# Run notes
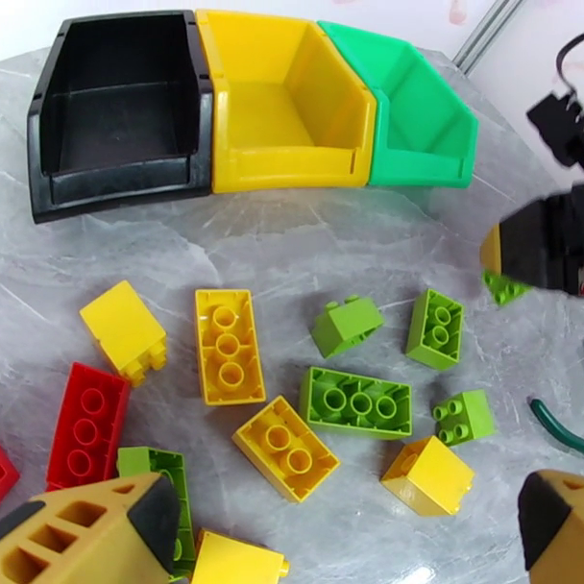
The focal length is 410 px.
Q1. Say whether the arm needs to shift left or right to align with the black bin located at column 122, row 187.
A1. Left, no doubt.

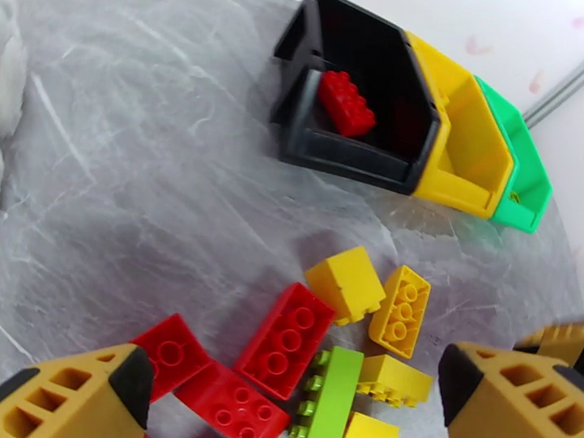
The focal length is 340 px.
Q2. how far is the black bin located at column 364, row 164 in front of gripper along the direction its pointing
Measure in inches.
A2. About 7.0 inches.

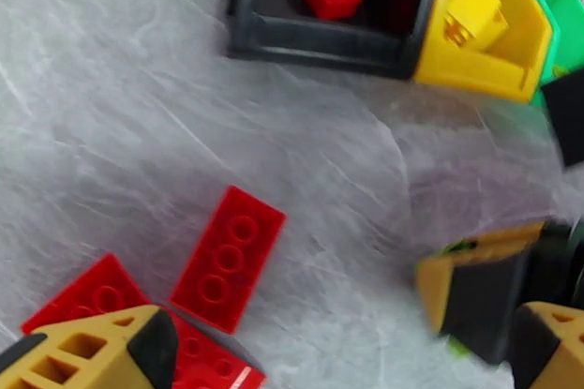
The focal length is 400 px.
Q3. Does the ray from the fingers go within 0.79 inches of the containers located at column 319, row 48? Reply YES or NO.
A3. NO

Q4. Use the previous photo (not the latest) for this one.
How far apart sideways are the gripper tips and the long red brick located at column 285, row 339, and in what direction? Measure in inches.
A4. Best guess: 0.4 inches left.

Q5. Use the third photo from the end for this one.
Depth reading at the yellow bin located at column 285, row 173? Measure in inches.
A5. I'd estimate 10.2 inches.

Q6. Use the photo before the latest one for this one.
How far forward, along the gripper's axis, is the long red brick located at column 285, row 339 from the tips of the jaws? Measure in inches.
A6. Roughly 2.7 inches ahead of the tips.

